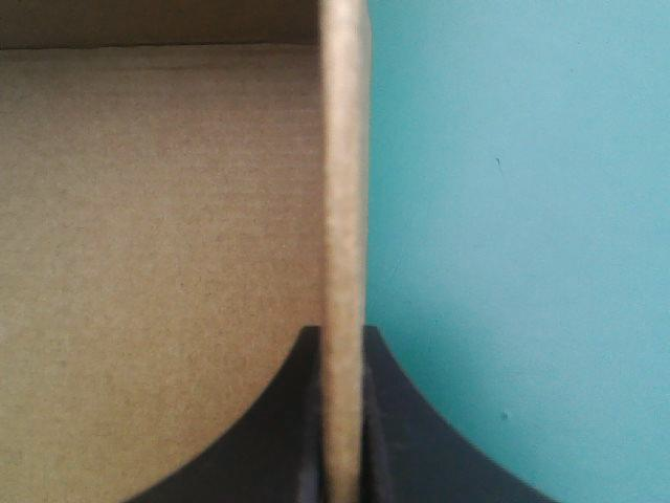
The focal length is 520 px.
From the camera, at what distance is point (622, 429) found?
0.948 ft

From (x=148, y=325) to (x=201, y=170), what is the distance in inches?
2.18

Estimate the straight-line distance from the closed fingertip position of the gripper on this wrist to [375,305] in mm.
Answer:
240

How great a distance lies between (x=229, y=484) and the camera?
62 mm

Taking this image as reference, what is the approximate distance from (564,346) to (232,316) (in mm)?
226

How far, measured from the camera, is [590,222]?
0.34m

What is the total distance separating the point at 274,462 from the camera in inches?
2.67

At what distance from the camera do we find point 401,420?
8.0 cm

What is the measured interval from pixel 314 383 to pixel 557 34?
15.27 inches

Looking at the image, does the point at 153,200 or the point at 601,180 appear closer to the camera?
the point at 153,200

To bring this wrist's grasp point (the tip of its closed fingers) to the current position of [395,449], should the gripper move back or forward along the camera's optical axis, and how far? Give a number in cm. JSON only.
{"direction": "back", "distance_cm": 4.9}

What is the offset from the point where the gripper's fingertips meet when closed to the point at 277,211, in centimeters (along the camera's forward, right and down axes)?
(5.1, -2.0, -3.8)

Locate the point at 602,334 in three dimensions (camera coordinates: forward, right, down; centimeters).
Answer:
(31.0, 16.0, 6.4)

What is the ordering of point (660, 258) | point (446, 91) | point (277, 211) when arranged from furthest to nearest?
point (446, 91) → point (660, 258) → point (277, 211)

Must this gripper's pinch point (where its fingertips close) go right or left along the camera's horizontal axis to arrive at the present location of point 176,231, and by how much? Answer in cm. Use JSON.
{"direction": "left", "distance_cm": 5.4}

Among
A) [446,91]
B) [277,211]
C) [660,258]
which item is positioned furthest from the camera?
[446,91]

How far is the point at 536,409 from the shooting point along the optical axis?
306 mm

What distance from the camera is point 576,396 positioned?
0.991ft

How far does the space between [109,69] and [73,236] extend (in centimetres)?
5.8

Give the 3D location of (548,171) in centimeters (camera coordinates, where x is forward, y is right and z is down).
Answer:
(35.8, 14.7, -3.8)

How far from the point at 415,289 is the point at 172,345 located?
0.689 ft

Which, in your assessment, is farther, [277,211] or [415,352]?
[415,352]

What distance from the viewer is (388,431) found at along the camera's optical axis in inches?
3.06

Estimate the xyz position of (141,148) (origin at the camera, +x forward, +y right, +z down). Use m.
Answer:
(0.176, -0.065, -0.027)

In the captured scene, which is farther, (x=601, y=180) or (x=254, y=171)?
(x=601, y=180)

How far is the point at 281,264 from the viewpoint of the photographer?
0.568 ft

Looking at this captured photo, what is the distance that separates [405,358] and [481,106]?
0.20 metres
